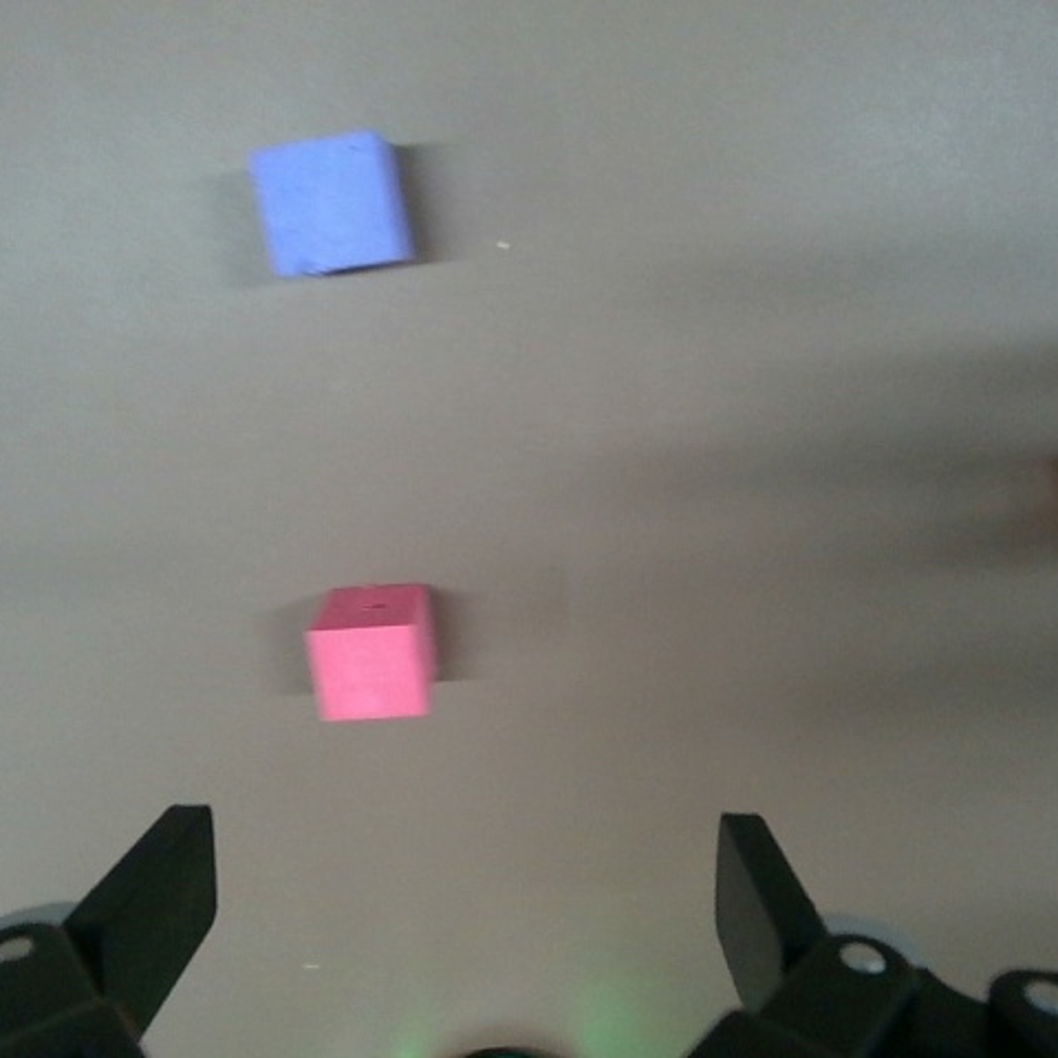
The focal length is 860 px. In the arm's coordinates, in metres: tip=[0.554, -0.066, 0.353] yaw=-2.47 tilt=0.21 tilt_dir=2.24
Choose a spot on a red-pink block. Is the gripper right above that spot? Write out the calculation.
Red-pink block: pixel (373, 633)
Where the gripper would land: (502, 466)
Gap right in the picture ≈ -0.072 m
Gap up in the picture ≈ -0.082 m
Picture right, in the arm's axes = (cos(yaw), sin(yaw)) = (cos(-2.47), sin(-2.47)) = (-0.783, -0.622)
Picture up, in the arm's axes = (-sin(yaw), cos(yaw)) = (0.622, -0.783)
Move = gap right * picture right + gap up * picture up = -0.072 * (-0.783, -0.622) + (-0.082) * (0.622, -0.783) = (0.005, 0.109) m
Target = tip + move = (0.554, -0.066) + (0.005, 0.109) = (0.559, 0.043) m
Distance to move = sqrt(0.005^2 + 0.109^2) = 0.109 m
Lined up (within 0.02 m)? 0.109 >= 0.02, so no
